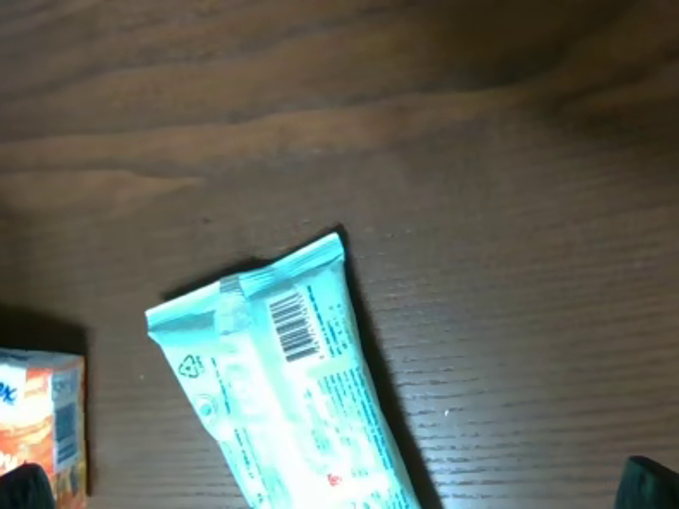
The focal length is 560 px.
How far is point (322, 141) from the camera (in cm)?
21.2
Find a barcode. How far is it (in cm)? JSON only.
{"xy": [289, 317], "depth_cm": 20.8}
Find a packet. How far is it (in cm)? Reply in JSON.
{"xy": [14, 389], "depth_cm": 22.5}
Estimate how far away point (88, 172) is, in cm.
23.7
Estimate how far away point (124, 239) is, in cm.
23.8
